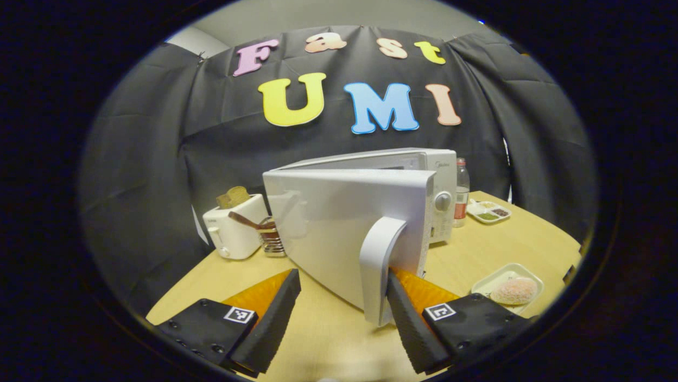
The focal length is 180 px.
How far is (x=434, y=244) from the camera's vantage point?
1.354ft

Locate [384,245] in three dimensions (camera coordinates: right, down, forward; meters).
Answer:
(0.033, 0.045, 0.118)

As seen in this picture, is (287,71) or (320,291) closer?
(320,291)

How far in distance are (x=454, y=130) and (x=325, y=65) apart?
0.84 m

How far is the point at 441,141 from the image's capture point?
0.81m

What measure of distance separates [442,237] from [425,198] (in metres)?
0.38

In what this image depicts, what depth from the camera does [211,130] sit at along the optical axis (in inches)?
26.83

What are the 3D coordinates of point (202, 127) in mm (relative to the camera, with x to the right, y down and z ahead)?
(-742, -398, 668)

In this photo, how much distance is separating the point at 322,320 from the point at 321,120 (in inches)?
33.33

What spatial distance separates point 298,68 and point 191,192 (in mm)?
975

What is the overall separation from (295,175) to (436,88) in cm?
108.8

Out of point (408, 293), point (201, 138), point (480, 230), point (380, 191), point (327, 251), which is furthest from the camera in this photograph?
point (201, 138)

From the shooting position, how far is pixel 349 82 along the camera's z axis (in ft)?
2.46

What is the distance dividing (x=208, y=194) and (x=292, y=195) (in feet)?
2.54

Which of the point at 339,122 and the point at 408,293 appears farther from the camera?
the point at 339,122

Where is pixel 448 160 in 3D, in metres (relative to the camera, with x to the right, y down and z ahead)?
(0.246, -0.078, 0.331)

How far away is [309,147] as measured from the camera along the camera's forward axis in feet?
2.59

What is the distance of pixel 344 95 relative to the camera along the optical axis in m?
0.76

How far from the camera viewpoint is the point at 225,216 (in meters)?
0.40

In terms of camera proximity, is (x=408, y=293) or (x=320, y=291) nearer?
(x=408, y=293)

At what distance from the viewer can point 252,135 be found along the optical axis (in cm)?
73.1

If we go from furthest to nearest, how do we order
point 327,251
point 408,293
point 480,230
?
point 480,230 → point 327,251 → point 408,293

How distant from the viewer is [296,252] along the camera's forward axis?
36.0 centimetres
